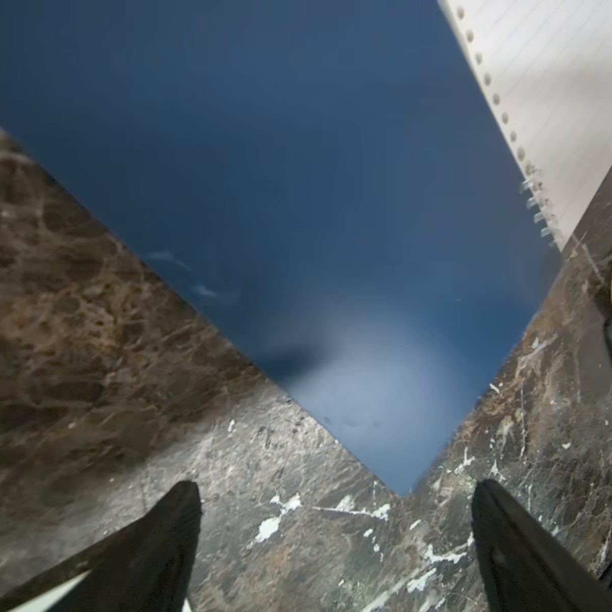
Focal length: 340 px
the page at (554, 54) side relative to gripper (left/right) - Right
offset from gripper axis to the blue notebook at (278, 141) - 0.8 inches to the left; 3.2 inches up
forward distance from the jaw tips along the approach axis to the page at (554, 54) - 6.5 inches
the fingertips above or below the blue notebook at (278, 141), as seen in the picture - Below
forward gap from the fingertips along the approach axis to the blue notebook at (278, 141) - 2.7 inches
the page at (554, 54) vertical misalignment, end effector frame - 4.7 inches up
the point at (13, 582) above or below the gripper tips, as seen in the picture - Below
